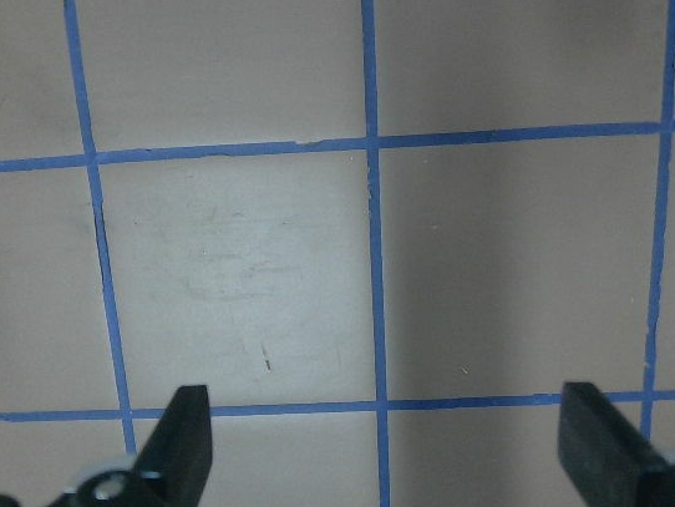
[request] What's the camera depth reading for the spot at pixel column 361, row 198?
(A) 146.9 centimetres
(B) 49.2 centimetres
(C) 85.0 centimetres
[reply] B
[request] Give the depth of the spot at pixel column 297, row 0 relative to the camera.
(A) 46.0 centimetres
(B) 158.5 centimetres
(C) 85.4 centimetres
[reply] A
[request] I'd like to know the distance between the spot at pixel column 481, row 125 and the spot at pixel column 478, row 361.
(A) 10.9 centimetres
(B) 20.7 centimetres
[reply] B
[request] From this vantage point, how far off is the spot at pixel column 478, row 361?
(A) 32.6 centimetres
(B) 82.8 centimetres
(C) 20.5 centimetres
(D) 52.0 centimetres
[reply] D
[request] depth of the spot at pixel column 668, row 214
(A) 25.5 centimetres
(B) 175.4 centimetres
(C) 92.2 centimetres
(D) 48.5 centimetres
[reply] D
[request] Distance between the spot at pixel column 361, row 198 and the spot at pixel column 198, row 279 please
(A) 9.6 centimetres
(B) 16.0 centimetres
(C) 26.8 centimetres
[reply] B
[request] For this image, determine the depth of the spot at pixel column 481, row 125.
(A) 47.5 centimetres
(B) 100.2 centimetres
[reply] A
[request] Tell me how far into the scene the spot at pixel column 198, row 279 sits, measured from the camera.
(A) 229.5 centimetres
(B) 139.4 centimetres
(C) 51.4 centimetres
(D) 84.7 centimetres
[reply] C
